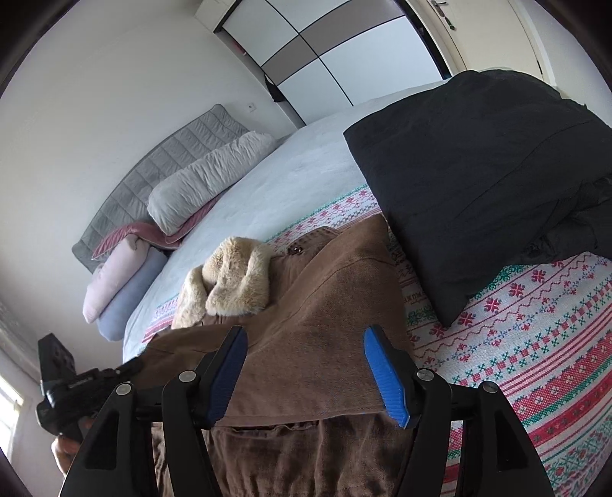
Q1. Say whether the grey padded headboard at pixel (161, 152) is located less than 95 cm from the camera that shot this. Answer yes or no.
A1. No

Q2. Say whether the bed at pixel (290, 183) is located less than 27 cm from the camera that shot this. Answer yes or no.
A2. No

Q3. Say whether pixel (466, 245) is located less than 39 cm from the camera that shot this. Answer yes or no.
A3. Yes

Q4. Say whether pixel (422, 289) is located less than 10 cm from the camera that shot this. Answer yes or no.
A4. No

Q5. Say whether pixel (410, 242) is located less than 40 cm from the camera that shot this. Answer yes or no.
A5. Yes

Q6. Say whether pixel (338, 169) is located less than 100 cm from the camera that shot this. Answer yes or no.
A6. Yes

